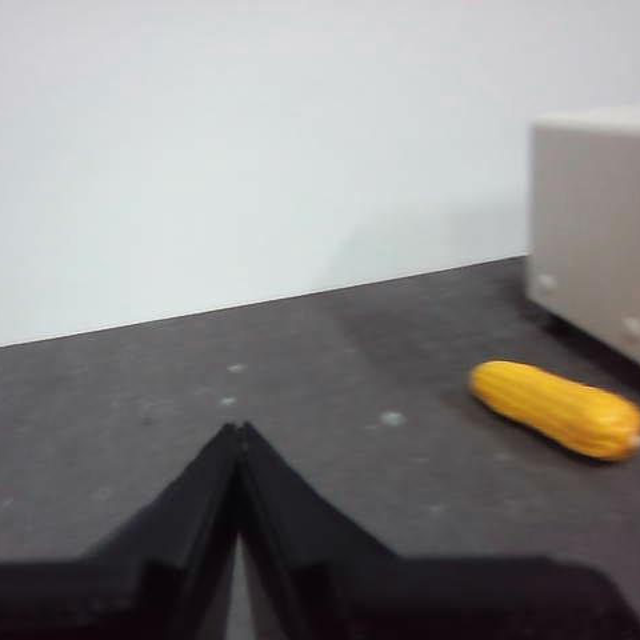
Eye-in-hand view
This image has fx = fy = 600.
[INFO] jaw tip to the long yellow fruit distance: 0.352 metres
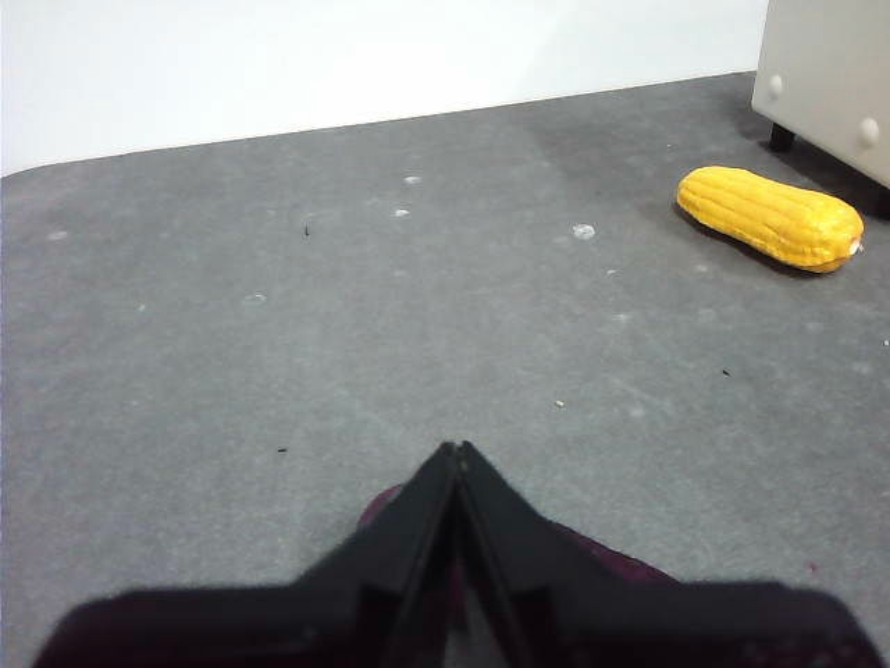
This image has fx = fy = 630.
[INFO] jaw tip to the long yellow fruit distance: 0.321 metres
